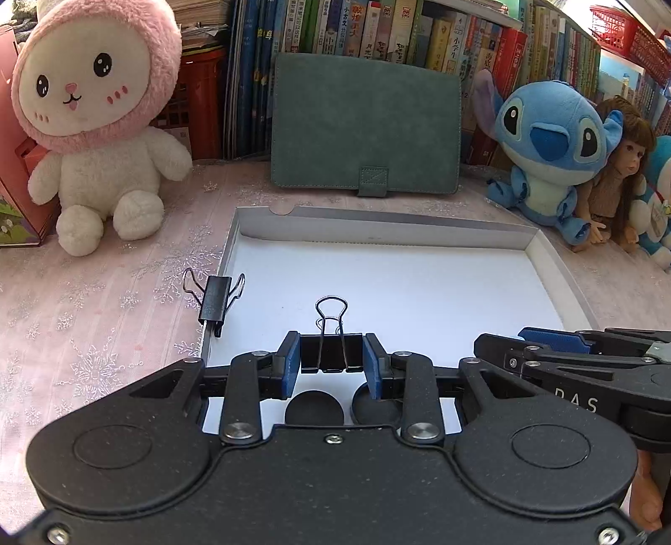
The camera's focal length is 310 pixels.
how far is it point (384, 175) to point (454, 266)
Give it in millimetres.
124 millimetres
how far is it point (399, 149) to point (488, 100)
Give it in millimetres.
149 millimetres
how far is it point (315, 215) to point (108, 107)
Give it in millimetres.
192 millimetres
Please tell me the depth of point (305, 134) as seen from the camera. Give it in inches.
11.6 inches
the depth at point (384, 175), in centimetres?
32.2 centimetres
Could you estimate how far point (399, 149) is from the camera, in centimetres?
31.6 centimetres
